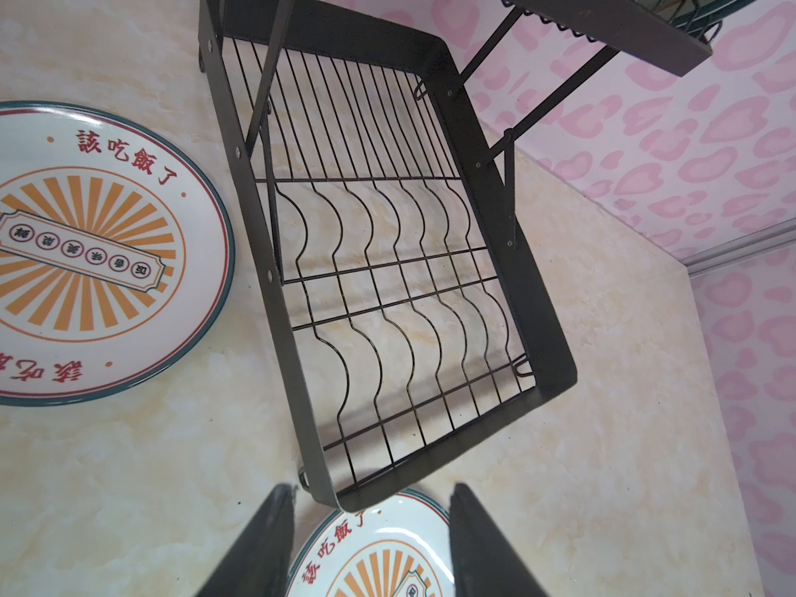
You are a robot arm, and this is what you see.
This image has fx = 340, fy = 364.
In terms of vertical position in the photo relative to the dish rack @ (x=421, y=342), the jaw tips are further down.
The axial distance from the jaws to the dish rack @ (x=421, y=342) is 23.5 cm.
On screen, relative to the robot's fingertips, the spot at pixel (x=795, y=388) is higher.
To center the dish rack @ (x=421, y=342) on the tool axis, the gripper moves 5.1 cm right and 10.1 cm down.
